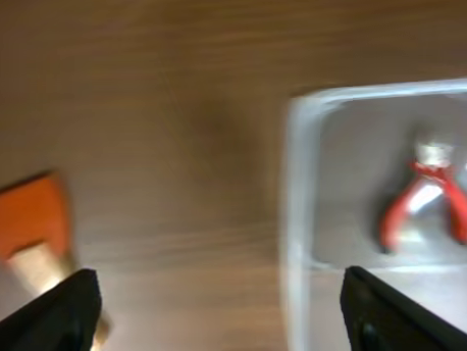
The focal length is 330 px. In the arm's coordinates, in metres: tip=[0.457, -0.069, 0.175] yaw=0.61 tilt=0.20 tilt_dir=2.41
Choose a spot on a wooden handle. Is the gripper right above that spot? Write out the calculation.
Wooden handle: at (42, 269)
Going straight down, the gripper lands at: (232, 150)
Gap right in the picture ≈ -0.168 m
Gap up in the picture ≈ -0.109 m
Picture right, in the arm's axes = (cos(yaw), sin(yaw)) = (cos(0.61), sin(0.61)) = (0.820, 0.573)
Picture up, in the arm's axes = (-sin(yaw), cos(yaw)) = (-0.573, 0.820)
Move = gap right · picture right + gap up · picture up = -0.168 · (0.820, 0.573) + (-0.109) · (-0.573, 0.820) = (-0.075, -0.186) m
Goal = tip + move = (0.457, -0.069) + (-0.075, -0.186) = (0.382, -0.255) m
Length of the move = √((-0.075)² + (-0.186)²) = 0.201 m
Lined up (within 0.02 m)? 0.201 ≥ 0.02, so no
